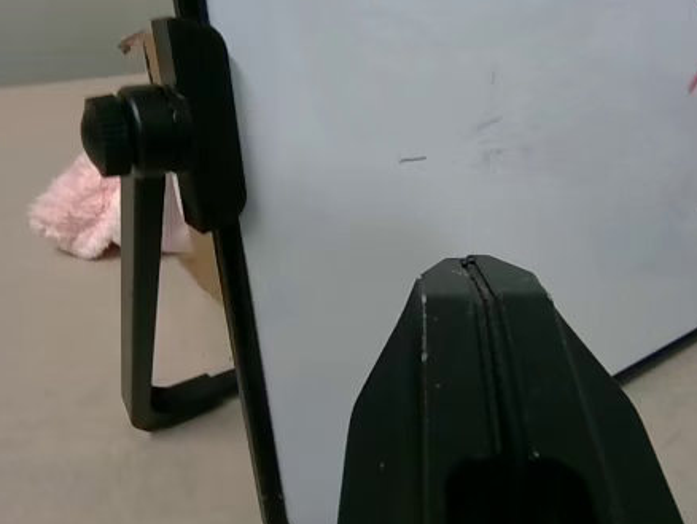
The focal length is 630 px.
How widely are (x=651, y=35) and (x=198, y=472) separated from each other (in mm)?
176

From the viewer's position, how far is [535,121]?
0.147 metres

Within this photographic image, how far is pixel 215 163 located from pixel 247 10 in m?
0.028

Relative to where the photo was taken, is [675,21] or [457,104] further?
[675,21]

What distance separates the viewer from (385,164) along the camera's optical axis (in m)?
0.131

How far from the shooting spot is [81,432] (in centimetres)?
20.6

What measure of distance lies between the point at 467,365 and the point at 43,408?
19.2cm

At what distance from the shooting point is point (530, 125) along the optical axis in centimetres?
14.7

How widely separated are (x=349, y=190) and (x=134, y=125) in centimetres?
4.3

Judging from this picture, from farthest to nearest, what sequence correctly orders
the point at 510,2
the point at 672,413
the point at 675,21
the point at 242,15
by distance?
the point at 672,413 → the point at 675,21 → the point at 510,2 → the point at 242,15

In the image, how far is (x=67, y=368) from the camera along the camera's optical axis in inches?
9.27

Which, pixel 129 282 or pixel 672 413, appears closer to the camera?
pixel 129 282

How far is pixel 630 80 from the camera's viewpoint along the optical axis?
16.0 cm

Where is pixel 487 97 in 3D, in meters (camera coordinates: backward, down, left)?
(-0.139, -0.037, -0.032)

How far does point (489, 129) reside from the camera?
0.141 metres

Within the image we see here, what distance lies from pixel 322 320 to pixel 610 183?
90mm

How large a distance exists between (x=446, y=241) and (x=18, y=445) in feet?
0.494

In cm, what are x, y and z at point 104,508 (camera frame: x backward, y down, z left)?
(-17.9, 6.7, 6.6)

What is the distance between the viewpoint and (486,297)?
76mm

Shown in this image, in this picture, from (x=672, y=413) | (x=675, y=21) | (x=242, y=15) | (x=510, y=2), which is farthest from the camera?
(x=672, y=413)

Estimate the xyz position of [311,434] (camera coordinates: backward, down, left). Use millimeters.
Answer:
(-141, 38, 8)

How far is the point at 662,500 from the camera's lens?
0.057 m
